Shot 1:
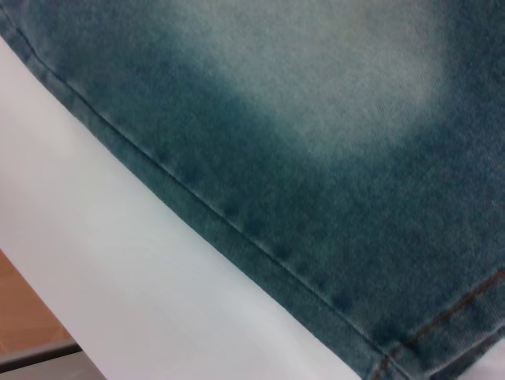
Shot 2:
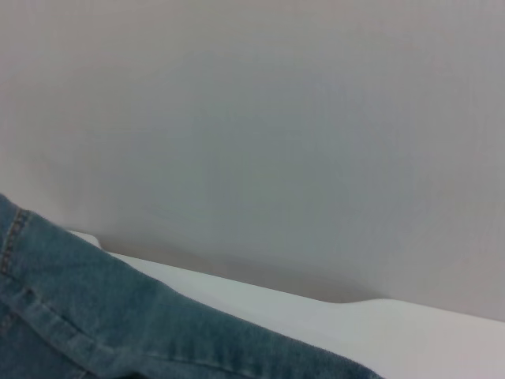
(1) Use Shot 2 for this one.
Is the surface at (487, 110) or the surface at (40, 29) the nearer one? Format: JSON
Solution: {"answer": "surface at (487, 110)"}
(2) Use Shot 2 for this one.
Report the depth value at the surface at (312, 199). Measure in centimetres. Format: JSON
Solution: {"answer_cm": 42.3}
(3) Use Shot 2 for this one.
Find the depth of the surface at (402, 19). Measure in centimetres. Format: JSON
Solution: {"answer_cm": 32.0}
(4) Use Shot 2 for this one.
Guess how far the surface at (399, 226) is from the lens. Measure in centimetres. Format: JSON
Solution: {"answer_cm": 39.8}
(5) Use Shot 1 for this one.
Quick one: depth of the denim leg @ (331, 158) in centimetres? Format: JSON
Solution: {"answer_cm": 21.7}
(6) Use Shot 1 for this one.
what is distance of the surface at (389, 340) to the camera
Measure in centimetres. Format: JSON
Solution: {"answer_cm": 20.0}
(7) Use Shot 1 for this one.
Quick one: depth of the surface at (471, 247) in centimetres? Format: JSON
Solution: {"answer_cm": 19.0}
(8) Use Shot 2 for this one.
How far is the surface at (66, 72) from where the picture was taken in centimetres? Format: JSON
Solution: {"answer_cm": 47.5}
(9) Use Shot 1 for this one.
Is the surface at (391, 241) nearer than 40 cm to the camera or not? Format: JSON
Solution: {"answer": true}
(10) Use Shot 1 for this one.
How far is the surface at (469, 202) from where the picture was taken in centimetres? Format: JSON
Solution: {"answer_cm": 19.1}
